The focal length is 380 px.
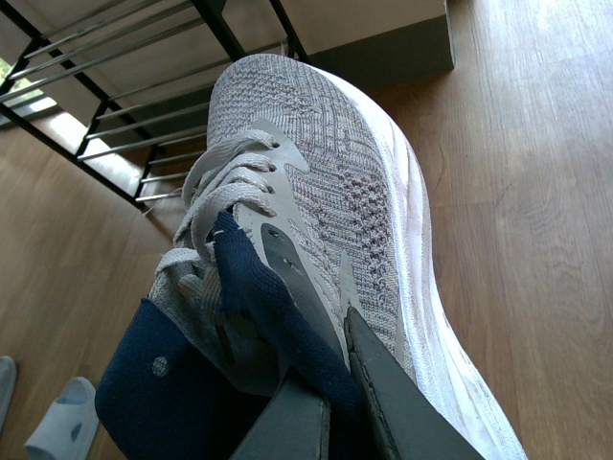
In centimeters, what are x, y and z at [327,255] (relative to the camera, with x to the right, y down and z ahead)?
(0.6, 0.6, 12.0)

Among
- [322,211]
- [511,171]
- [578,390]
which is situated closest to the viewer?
[322,211]

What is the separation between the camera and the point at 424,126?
0.734 meters

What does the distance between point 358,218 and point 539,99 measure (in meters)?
0.699

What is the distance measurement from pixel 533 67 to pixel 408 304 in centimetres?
76.9

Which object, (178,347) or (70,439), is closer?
(178,347)

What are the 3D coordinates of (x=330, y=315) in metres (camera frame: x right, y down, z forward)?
(0.006, 0.019, 0.088)

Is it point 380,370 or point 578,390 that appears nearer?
point 380,370

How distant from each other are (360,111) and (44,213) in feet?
4.796

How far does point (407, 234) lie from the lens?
0.485 ft

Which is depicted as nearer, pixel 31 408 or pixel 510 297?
pixel 510 297

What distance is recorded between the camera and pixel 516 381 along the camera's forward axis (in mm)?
490

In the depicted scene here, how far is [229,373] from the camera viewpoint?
10.3 centimetres

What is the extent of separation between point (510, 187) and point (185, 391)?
0.639m

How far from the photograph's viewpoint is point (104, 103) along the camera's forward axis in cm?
78.8

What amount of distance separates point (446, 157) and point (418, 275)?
59.9 centimetres

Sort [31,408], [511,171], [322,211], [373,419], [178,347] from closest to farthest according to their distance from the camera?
[373,419], [178,347], [322,211], [511,171], [31,408]

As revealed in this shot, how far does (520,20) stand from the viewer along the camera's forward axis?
2.515 feet

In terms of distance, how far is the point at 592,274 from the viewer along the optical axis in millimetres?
512

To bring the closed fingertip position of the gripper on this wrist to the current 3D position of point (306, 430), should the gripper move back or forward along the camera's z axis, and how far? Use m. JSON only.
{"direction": "back", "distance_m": 0.041}

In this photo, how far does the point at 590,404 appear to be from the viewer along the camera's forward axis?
45.2cm

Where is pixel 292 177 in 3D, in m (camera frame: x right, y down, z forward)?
(-0.005, -0.019, 0.130)

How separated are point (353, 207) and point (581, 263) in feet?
1.752

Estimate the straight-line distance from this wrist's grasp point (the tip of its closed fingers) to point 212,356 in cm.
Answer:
3.5

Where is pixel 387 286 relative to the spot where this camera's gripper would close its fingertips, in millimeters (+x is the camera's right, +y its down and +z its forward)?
(18, -6, 24)

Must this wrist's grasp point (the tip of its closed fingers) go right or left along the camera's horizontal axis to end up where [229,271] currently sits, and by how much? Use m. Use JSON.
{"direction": "left", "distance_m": 0.024}

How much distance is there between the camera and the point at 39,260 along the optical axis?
1.153 m
